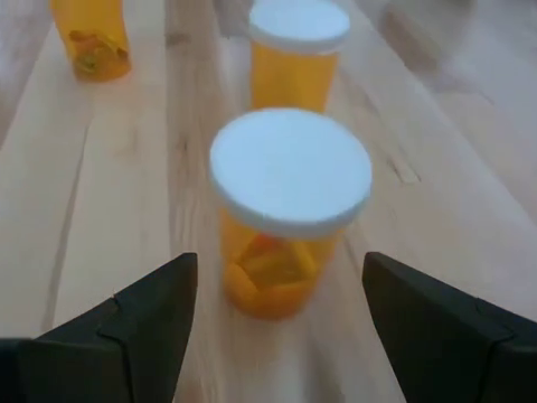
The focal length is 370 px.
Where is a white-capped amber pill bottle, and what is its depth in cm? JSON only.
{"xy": [291, 167], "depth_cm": 10.0}
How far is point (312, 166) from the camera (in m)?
0.101
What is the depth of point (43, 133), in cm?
20.0
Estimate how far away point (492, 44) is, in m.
0.298
